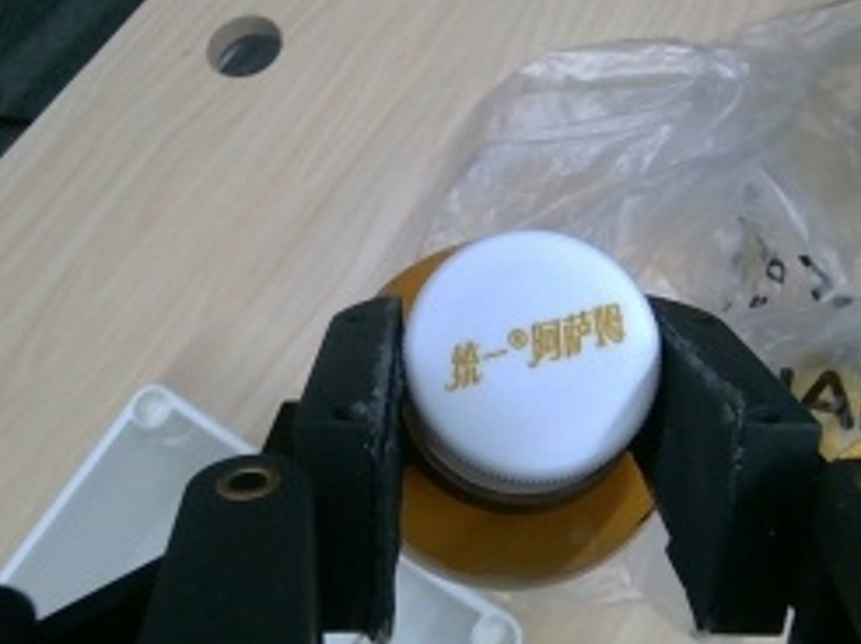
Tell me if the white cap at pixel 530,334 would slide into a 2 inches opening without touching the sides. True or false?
true
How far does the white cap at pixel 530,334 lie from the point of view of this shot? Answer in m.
0.092
